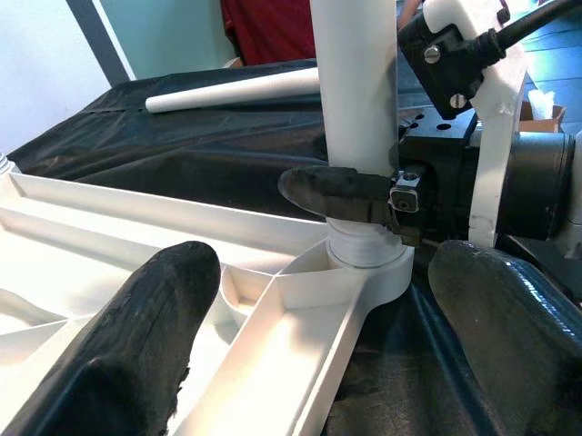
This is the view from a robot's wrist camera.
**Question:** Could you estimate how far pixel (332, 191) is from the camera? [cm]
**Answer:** About 16.1 cm from the camera.

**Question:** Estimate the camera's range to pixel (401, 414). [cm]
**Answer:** I'd estimate 15.3 cm.

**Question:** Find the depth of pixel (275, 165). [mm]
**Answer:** The camera is 286 mm from pixel (275, 165).

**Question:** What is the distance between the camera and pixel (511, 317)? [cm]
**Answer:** Pixel (511, 317) sits about 6.9 cm away.

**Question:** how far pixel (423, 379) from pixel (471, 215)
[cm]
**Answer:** approx 7.7 cm

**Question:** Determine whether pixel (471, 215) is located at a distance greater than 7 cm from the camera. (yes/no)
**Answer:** yes

